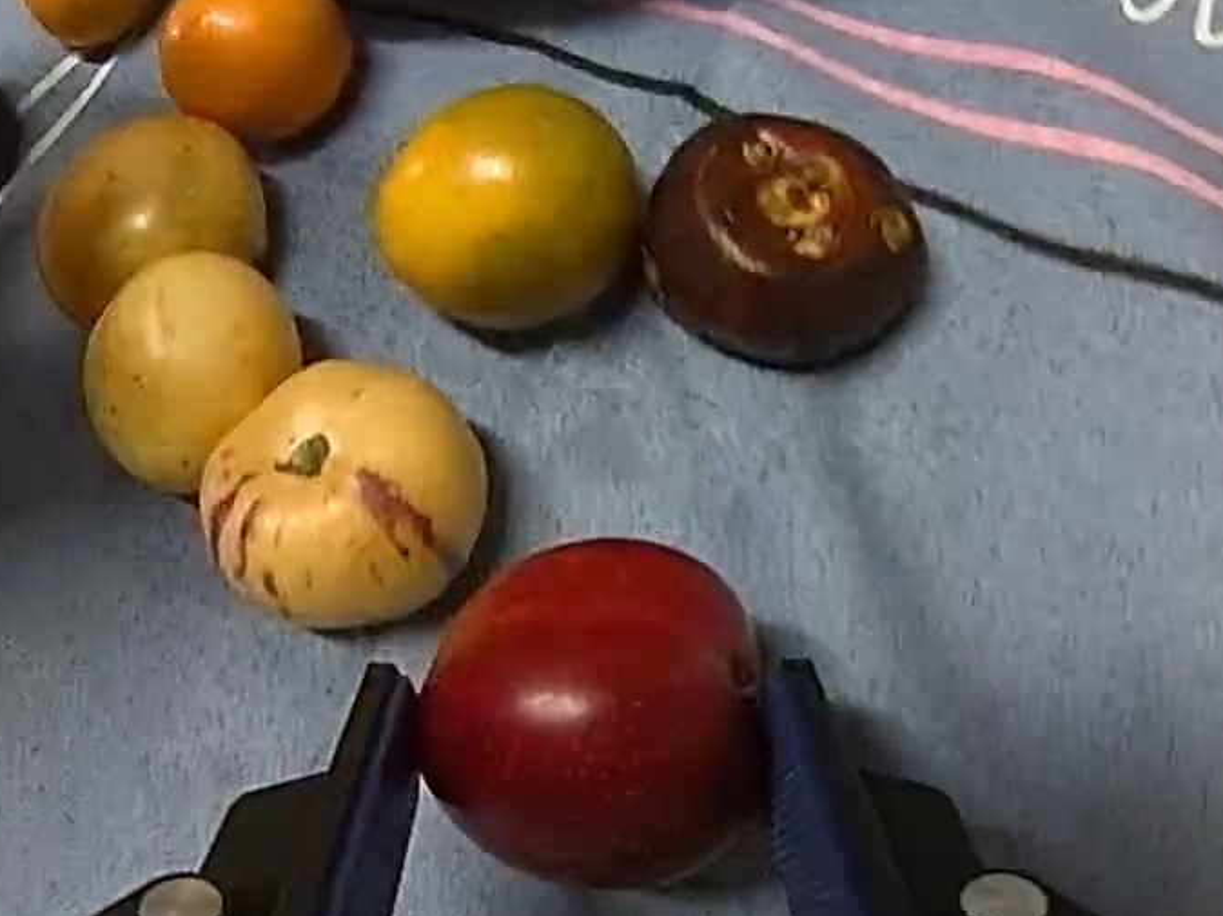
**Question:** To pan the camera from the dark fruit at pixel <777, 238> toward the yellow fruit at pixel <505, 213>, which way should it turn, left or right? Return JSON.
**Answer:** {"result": "left"}

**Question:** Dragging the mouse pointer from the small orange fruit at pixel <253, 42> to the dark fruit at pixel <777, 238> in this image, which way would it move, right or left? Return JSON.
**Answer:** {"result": "right"}

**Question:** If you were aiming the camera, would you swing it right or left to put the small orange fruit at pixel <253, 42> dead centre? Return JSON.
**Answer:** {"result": "left"}

